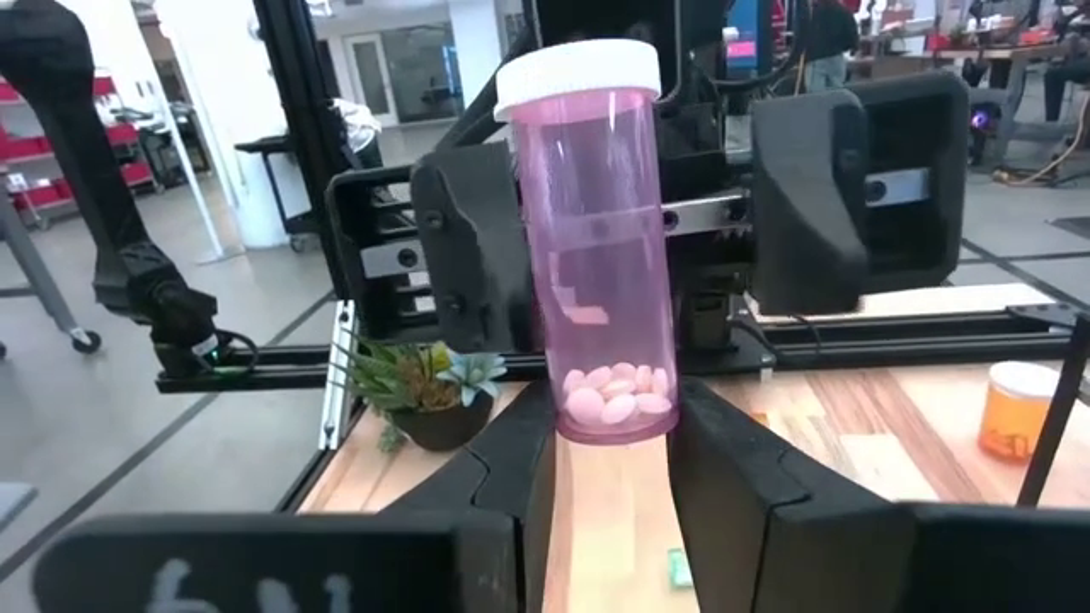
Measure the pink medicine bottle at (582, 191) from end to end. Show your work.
Actual span ≈ 6.5 cm
Edge pixels: (575, 42), (596, 444)
Span in the image = √((596 - 575)² + (444 - 42)²) = 403 px
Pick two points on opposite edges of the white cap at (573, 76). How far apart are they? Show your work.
Actual span ≈ 2.7 cm
Edge pixels: (497, 89), (658, 62)
Span in the image = √((658 - 497)² + (89 - 62)²) = 163 px
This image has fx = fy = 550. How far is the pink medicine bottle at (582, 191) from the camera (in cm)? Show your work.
Depth = focal length · actual span / span in the image = 550 · 6.5 / 403 = 8.9 cm
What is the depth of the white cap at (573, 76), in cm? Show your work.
Depth = focal length · actual span / span in the image = 550 · 2.7 / 163 = 9.1 cm
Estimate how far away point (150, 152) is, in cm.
494.6
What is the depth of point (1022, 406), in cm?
39.2
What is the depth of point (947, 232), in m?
0.157
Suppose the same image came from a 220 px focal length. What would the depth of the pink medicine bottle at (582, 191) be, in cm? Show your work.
Depth = focal length · actual span / span in the image = 220 · 6.5 / 403 = 3.5 cm
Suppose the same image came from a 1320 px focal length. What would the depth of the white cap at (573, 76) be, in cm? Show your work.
Depth = focal length · actual span / span in the image = 1320 · 2.7 / 163 = 21.9 cm
